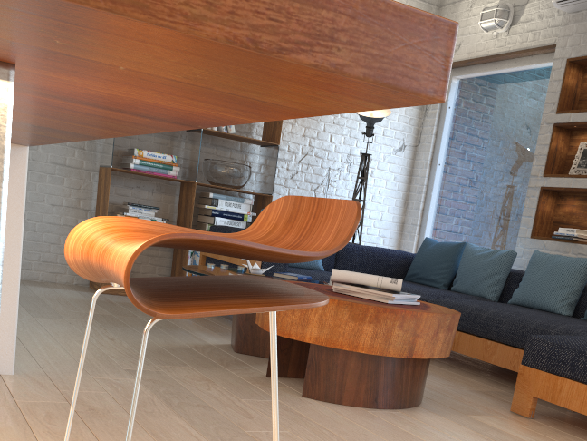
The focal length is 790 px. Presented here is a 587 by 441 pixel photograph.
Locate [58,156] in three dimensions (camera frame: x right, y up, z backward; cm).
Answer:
(-178, 45, -633)

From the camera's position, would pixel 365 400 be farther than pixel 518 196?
No

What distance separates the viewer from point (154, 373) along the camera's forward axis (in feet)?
11.2

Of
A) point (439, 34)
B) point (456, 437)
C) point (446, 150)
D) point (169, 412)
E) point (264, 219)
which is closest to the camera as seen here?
point (439, 34)

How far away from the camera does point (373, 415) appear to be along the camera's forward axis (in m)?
3.20

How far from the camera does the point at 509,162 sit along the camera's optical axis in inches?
264

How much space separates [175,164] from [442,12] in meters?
2.98

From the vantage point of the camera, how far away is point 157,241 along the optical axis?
3.54ft

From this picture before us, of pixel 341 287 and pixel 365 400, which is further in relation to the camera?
pixel 341 287

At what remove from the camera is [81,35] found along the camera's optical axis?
2.52 feet

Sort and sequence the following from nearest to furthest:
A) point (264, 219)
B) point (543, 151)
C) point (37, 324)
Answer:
point (264, 219) → point (37, 324) → point (543, 151)

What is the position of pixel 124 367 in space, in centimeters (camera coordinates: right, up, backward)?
(-75, -64, -345)

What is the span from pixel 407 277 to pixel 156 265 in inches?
81.8

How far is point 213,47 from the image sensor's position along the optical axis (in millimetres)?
720

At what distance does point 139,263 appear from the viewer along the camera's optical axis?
21.8ft

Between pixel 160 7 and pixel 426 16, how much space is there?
0.25 m

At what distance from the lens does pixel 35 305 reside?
4977mm

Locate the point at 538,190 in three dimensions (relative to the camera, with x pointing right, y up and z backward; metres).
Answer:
(1.80, 0.22, -5.95)

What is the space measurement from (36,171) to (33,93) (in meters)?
5.21

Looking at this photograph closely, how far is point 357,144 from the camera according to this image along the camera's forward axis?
24.5ft

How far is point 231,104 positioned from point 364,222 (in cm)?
656

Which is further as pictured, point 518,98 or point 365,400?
point 518,98

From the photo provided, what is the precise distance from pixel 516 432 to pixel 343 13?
9.45 feet
